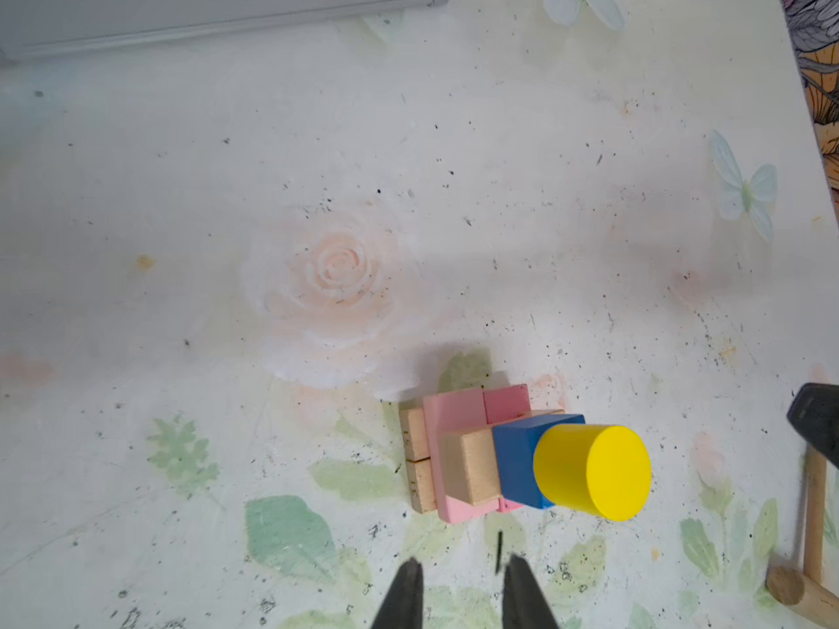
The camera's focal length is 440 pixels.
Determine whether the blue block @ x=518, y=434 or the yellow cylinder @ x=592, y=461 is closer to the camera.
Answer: the yellow cylinder
